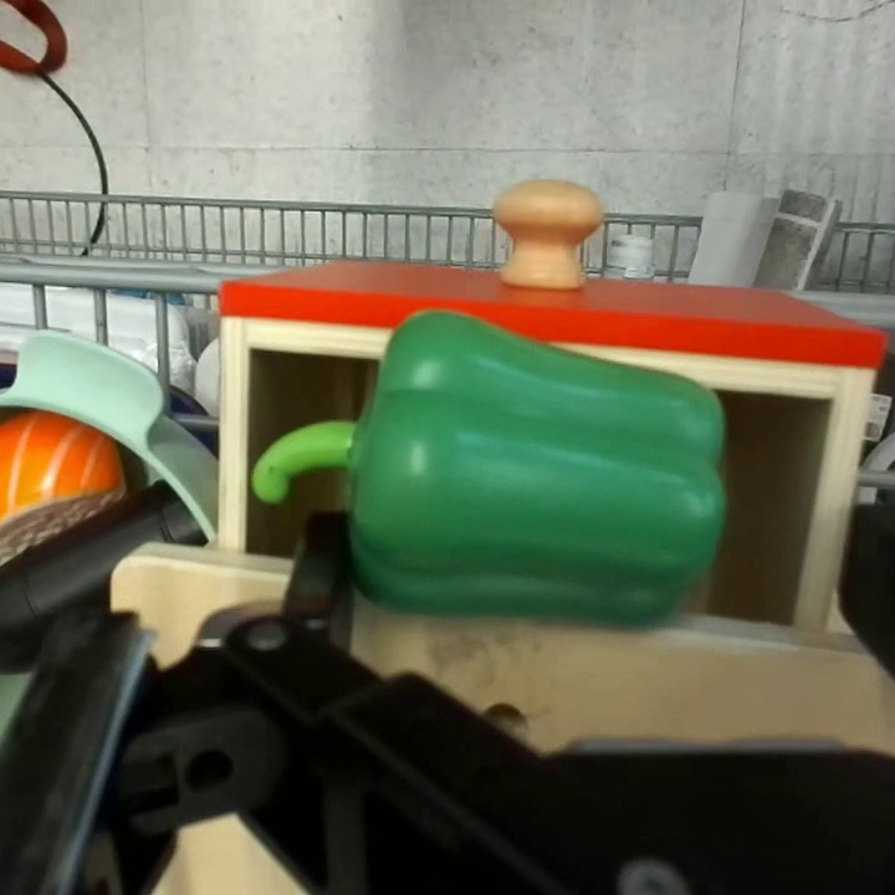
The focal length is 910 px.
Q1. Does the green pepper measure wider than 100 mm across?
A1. Nope

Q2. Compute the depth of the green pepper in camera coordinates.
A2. Roughly 135 mm from the viewpoint.

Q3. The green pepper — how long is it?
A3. close to 73 mm

